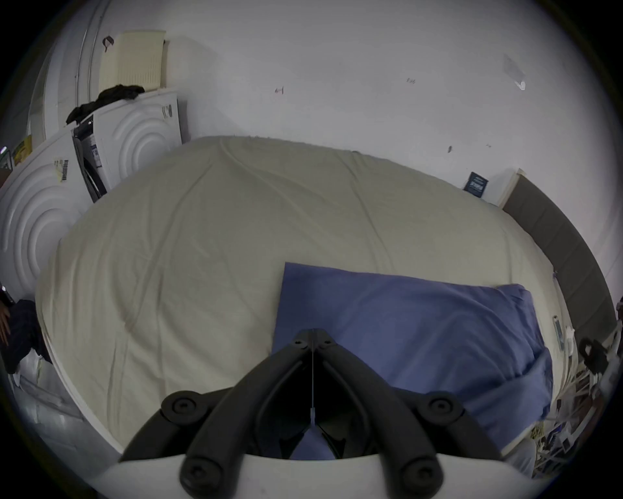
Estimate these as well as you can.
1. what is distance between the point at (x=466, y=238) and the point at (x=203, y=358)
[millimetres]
633 millimetres.
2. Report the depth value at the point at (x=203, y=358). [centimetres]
16.2 centimetres.
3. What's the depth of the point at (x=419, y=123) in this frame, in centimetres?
70.8 centimetres.
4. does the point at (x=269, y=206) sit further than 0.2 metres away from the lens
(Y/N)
Y.
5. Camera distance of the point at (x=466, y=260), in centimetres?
33.7 centimetres.
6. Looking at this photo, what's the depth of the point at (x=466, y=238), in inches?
16.0 inches.
